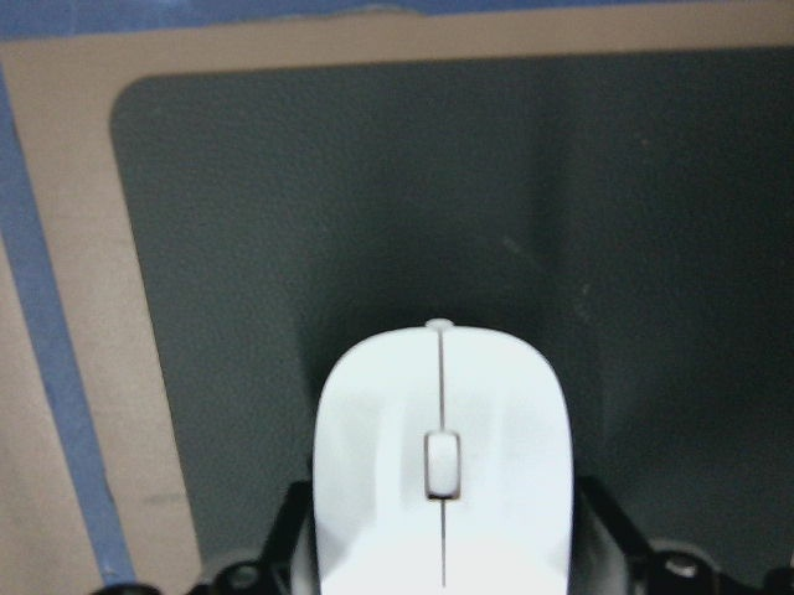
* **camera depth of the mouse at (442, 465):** 13 centimeters
